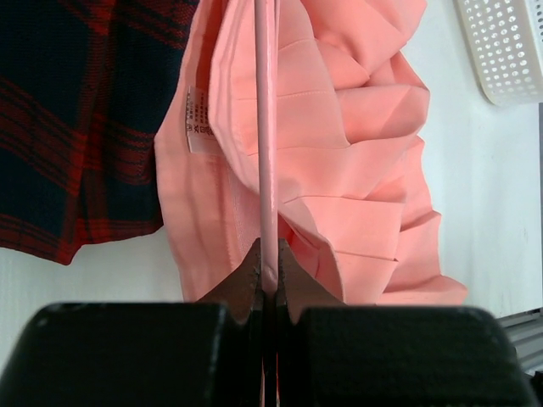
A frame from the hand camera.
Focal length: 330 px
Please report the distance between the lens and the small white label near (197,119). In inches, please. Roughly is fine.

8 in

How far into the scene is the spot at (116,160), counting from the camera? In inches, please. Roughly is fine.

6 in

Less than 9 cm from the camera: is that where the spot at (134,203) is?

no

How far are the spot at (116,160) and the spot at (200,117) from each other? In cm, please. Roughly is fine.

5 cm

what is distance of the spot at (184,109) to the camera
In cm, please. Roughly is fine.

19 cm

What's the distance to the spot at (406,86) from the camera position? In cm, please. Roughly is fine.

31 cm

